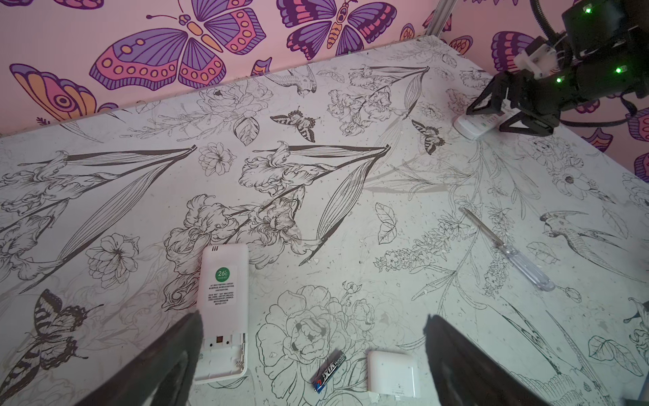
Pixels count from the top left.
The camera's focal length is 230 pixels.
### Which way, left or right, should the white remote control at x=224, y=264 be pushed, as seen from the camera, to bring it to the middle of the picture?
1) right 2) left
1) right

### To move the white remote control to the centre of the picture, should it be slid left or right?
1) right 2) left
1) right

